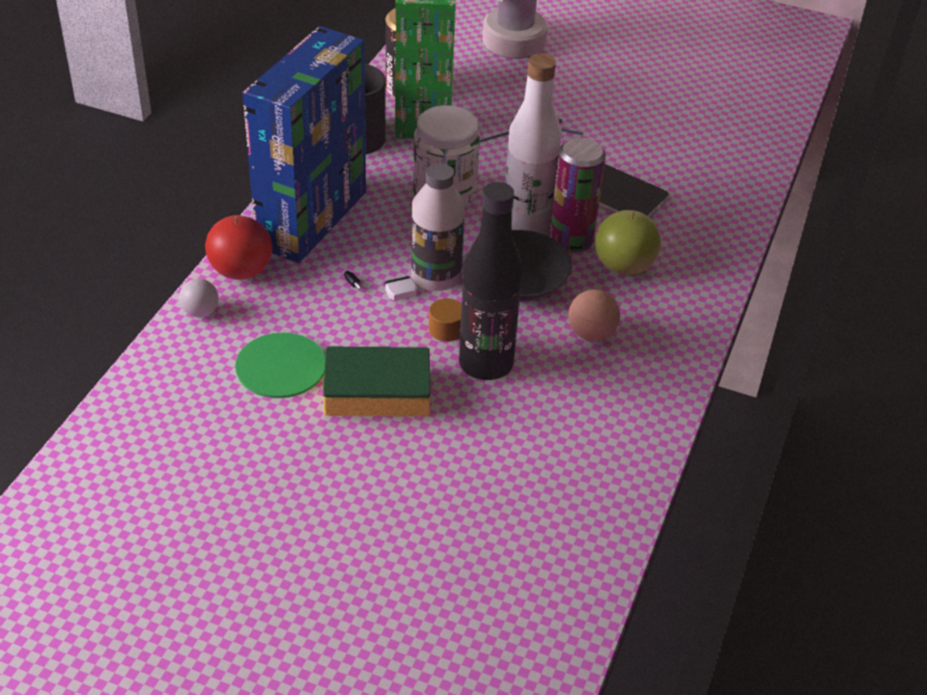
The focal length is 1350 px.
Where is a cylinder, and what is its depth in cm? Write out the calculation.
Location: (445, 319)
Edge pixels: (445, 298), (445, 341)
Size in pixels = 341 - 298 = 43 px
True size ~ 4.7 cm
Distance from the camera = focal length * true size / size in pixels = 1350 * 4.7 / 43 = 147.6 cm
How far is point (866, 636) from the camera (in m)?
2.200
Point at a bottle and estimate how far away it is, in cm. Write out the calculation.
Location: (534, 150)
Edge pixels: (509, 140), (559, 146)
Size in pixels = sqrt((559 - 509)**2 + (146 - 140)**2) = 50 px
True size ~ 5.7 cm
Distance from the camera = focal length * true size / size in pixels = 1350 * 5.7 / 50 = 153.9 cm
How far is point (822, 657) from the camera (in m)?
2.168
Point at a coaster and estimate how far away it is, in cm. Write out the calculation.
Location: (280, 365)
Edge pixels: (236, 365), (323, 365)
Size in pixels = 323 - 236 = 87 px
True size ~ 9.3 cm
Distance from the camera = focal length * true size / size in pixels = 1350 * 9.3 / 87 = 144.3 cm
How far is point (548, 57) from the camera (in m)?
1.480
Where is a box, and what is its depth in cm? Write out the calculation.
Location: (307, 140)
Edge pixels: (303, 40), (305, 256)
Size in pixels = sqrt((305 - 303)**2 + (256 - 40)**2) = 216 px
True size ~ 24.6 cm
Distance from the camera = focal length * true size / size in pixels = 1350 * 24.6 / 216 = 153.8 cm
